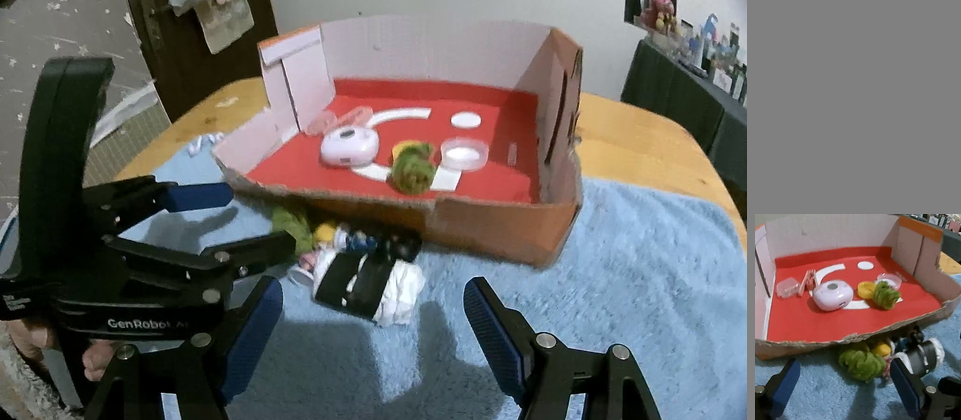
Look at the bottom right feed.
1. Work out whether the green fuzzy scrunchie @ (886,296) or the black-and-white roll @ (927,354) is the more distant one.
The green fuzzy scrunchie.
2. Tell me which of the blue towel @ (820,407) and the pink clip @ (807,283) sits nearer to the lens.
The blue towel.
3. Distance of point (780,268) from the lens in centimeters?
Roughly 25 cm.
4. How far into the scene is the lilac round case @ (832,296), counting from the camera in centimeters?
Roughly 18 cm.
5. Need depth of point (843,378) from the camera. (Unit: centimeters)
Roughly 13 cm.
6. How far from the camera would you say point (952,244) is in centimeters?
Roughly 76 cm.
7. How far away does point (864,265) sit from the point where this was shot in centimeters?
Roughly 29 cm.
